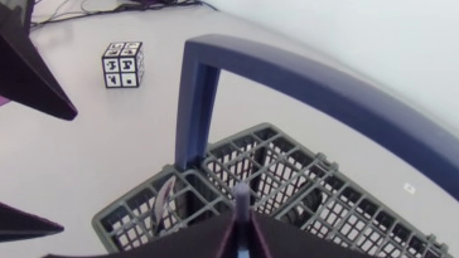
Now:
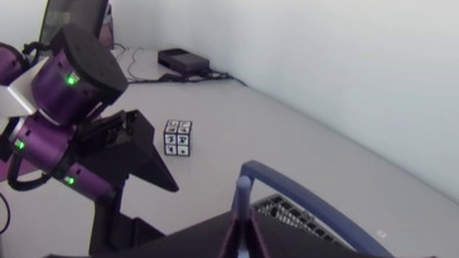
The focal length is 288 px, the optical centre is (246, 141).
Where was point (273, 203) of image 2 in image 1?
[258, 140]
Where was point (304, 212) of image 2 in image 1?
[319, 156]
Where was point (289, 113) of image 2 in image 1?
[271, 38]
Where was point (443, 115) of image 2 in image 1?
out of view
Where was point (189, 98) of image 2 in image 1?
[147, 25]
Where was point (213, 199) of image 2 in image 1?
[167, 143]
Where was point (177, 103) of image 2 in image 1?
[131, 31]
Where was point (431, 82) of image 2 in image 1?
out of view
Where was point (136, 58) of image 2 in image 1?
out of view
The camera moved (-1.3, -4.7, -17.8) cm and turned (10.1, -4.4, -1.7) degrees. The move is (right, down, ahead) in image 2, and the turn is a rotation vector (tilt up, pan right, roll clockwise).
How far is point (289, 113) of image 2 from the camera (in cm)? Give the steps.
In image 1: (271, 38)
Lens distortion: too large to triangulate
Depth ≈ 89.8 cm
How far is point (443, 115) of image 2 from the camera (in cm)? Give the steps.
In image 1: out of view, so can't triangulate
Depth ≈ 58.2 cm
